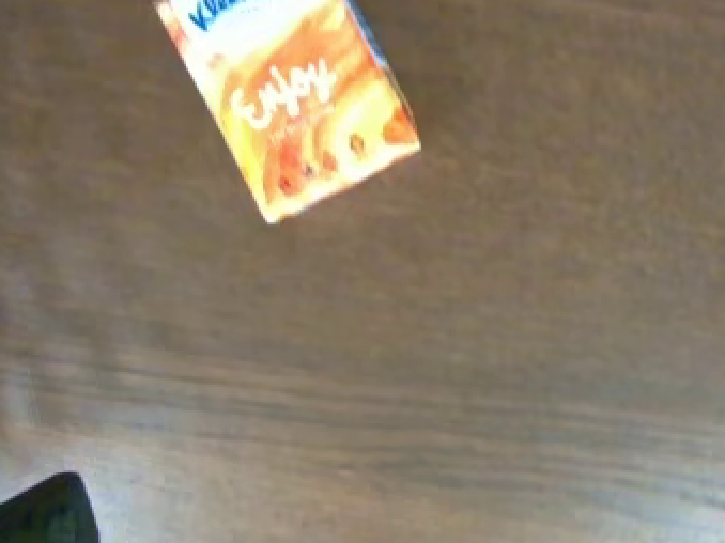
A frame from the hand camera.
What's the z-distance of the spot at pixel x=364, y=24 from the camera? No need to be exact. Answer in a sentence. The spot at pixel x=364, y=24 lies at roughly 22 centimetres from the camera.
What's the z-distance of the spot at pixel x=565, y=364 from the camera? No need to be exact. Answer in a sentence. The spot at pixel x=565, y=364 lies at roughly 24 centimetres from the camera.
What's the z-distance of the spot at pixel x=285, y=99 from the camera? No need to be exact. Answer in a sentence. The spot at pixel x=285, y=99 lies at roughly 21 centimetres from the camera.
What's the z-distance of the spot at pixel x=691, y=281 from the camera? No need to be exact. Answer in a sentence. The spot at pixel x=691, y=281 lies at roughly 23 centimetres from the camera.
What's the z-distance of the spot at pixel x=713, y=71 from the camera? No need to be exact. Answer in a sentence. The spot at pixel x=713, y=71 lies at roughly 21 centimetres from the camera.
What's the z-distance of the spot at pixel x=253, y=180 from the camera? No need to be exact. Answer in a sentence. The spot at pixel x=253, y=180 lies at roughly 22 centimetres from the camera.
